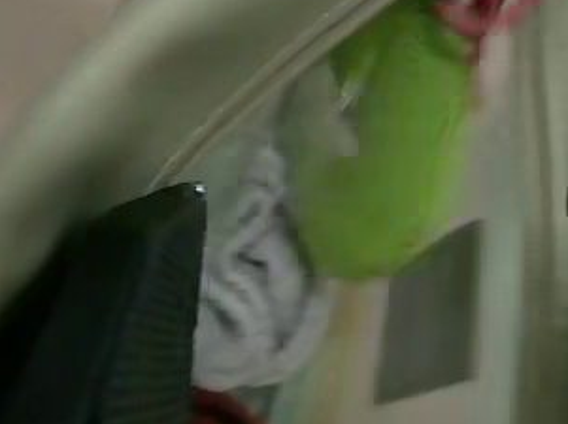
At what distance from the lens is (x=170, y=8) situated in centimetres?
8.3

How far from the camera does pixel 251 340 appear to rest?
174 mm

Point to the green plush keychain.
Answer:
[385,136]

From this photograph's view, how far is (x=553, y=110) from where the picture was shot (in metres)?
0.110

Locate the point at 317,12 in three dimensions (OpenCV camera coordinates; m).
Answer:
(0.004, -0.025, 0.093)

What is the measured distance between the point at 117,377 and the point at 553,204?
0.226 ft

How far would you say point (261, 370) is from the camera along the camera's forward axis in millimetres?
178

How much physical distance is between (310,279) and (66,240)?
0.105 m

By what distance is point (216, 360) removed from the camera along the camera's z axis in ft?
0.567

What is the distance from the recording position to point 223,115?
0.094 metres

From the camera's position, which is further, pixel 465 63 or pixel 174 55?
pixel 465 63

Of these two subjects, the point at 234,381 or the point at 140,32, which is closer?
the point at 140,32

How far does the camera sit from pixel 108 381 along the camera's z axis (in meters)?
0.063

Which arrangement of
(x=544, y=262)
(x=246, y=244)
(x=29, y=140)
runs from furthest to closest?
(x=246, y=244) > (x=544, y=262) > (x=29, y=140)

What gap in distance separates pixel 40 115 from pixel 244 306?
99mm

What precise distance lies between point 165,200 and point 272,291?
0.296ft

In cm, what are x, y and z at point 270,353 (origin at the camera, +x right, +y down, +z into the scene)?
(-0.3, 3.3, 17.8)

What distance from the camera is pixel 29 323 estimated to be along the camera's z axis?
7.0cm
